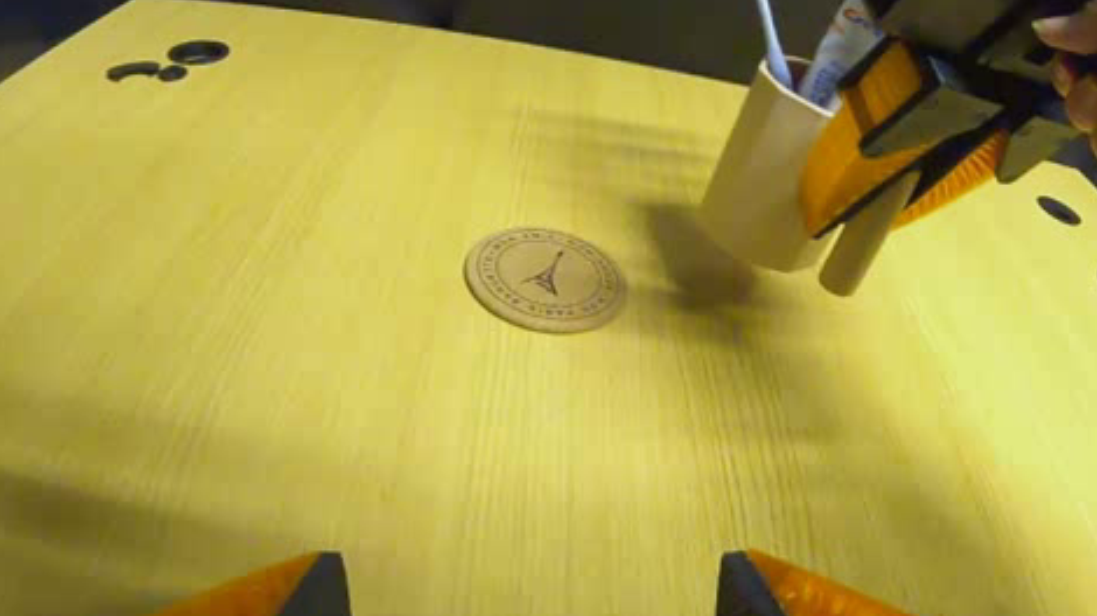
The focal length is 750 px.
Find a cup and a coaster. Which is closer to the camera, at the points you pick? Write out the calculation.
Cup: at (769, 169), depth ≈ 34.2 cm
Coaster: at (544, 276), depth ≈ 41.4 cm
Compare the depths: 34.2 < 41.4
Answer: cup
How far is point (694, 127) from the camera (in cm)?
60.8
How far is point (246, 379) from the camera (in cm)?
31.1
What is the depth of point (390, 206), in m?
0.444
